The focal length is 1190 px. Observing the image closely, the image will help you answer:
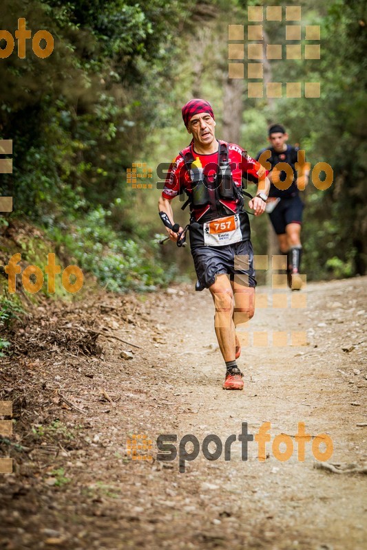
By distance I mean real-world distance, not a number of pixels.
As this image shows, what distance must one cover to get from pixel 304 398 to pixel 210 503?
12.6 feet

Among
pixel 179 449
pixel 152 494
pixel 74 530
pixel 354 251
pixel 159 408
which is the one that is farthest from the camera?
pixel 354 251

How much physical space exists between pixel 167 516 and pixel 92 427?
212cm

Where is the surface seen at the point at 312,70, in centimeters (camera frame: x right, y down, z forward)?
(494, -782, 4528)

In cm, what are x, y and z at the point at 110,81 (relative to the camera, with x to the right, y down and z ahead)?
(-130, -346, 2116)

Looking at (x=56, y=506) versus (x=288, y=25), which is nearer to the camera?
(x=56, y=506)

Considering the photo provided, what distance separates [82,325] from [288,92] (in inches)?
1377

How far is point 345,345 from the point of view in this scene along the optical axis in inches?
517

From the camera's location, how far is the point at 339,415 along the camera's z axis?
8.98m

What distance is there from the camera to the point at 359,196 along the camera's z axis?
4084 centimetres

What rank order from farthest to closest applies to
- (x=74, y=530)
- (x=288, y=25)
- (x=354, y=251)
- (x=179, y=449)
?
(x=288, y=25), (x=354, y=251), (x=179, y=449), (x=74, y=530)

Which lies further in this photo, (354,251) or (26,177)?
(354,251)

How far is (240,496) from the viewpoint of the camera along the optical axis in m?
6.37

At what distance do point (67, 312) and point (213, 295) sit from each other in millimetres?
3491

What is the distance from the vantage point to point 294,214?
18734 millimetres

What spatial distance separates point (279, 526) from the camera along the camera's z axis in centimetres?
569

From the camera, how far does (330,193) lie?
43.0 metres

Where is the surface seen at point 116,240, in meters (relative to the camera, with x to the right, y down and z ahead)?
(-1.31, -0.68, 23.33)

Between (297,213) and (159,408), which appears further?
(297,213)

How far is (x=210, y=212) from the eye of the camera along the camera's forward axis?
10.9m

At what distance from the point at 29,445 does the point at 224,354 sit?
3979 millimetres

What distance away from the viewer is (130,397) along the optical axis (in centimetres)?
937

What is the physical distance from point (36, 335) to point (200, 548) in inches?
245
